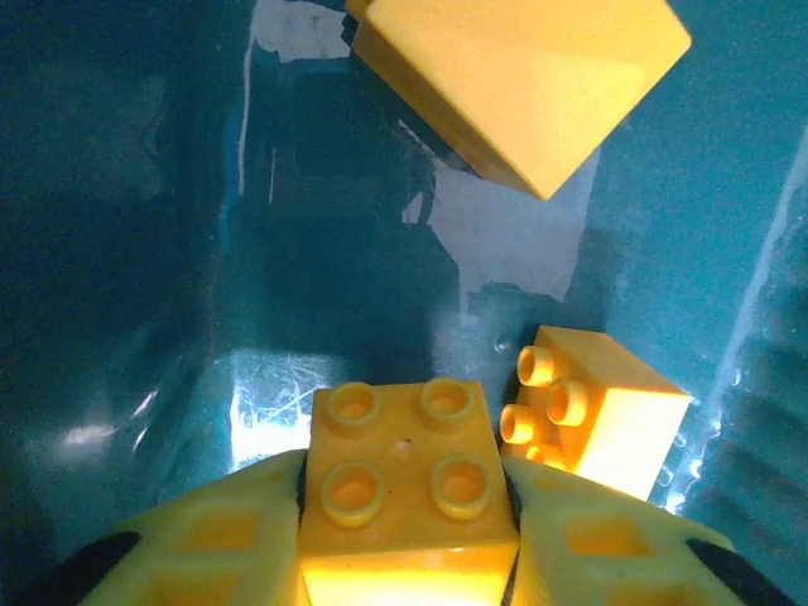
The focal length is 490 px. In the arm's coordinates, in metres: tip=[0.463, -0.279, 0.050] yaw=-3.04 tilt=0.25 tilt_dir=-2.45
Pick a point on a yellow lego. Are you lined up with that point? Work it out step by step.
Yellow lego: pixel (404, 467)
Where the gripper would land: (410, 482)
Error right in the image: about -0.003 m
Error up in the image: about 0.012 m
Image right, in the arm's axes = (cos(yaw), sin(yaw)) = (cos(-3.04), sin(-3.04)) = (-0.995, -0.101)
Image up, in the arm's axes = (-sin(yaw), cos(yaw)) = (0.101, -0.995)
Move = error right * image right + error up * image up = -0.003 * (-0.995, -0.101) + 0.012 * (0.101, -0.995) = (0.004, -0.012) m
Goal = tip + move = (0.463, -0.279) + (0.004, -0.012) = (0.467, -0.291) m
Distance to move = sqrt(0.004^2 + (-0.012)^2) = 0.013 m
Lined up (within 0.02 m)? 0.013 < 0.02, so yes
